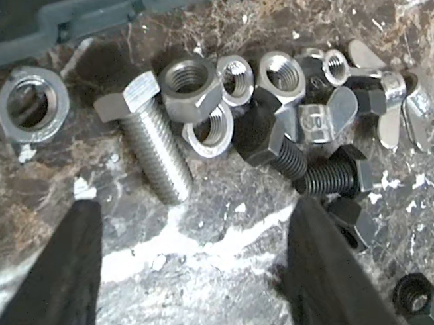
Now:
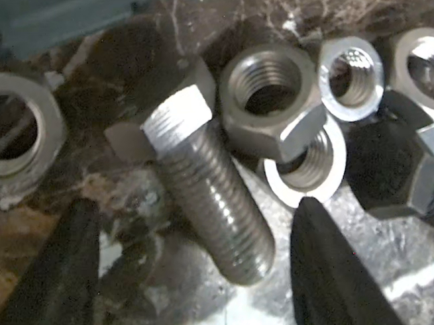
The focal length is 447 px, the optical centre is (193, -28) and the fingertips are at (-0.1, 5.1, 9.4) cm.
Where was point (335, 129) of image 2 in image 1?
[227, 106]
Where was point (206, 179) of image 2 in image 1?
[155, 131]
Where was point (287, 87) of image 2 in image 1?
[198, 83]
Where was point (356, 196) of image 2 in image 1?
[239, 153]
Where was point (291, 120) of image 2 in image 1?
[203, 93]
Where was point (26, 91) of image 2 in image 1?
[48, 78]
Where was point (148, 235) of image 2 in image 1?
[113, 182]
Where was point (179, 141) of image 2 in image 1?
[143, 103]
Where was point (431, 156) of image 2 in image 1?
[280, 121]
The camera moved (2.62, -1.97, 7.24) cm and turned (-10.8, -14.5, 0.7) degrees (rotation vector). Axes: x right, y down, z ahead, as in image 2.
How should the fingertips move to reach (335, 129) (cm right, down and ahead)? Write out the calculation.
In image 1: (227, 106)
Lens distortion: small
Corrected for the turn = (227, 106) rotated by (10.8, 14.5, -0.7) degrees = (343, 21)
Parallax in y = 21 - 129 = -108 px
Pixels from centre = 21 - (-28) = 49 px
Depth = (focal length * move down - pixels from centre * move ahead) / parallax = (447 * (-1.97) - 49 * 7.24) / (-108) = (-880.59 - 354.76) / (-108) = -1235.35 / (-108) = 11.4 cm
Right of the camera ≈ 3.7 cm
Down from the camera ≈ 3.8 cm
Offset = (right, down, depth) - fingertips = (3.7, 3.8, 11.4) - (-0.1, 5.1, 9.4) = (3.8, -1.3, 2.0) cm
If I closed now, would that point be between the fingertips? no
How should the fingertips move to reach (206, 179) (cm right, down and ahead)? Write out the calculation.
In image 1: (155, 131)
Lens distortion: small
Corrected for the turn = (155, 131) rotated by (10.8, 14.5, -0.7) degrees = (270, 42)
Parallax in y = 42 - 179 = -137 px
Pixels from centre = 42 - (-28) = 70 px
Depth = (focal length * move down - pixels from centre * move ahead) / parallax = (447 * (-1.97) - 70 * 7.24) / (-137) = (-880.59 - 506.8) / (-137) = -1387.39 / (-137) = 10.1 cm
Right of the camera ≈ 0.3 cm
Down from the camera ≈ 4.4 cm
Offset = (right, down, depth) - fingertips = (0.3, 4.4, 10.1) - (-0.1, 5.1, 9.4) = (0.4, -0.7, 0.7) cm
If I closed now, would that point be between the fingertips? maybe
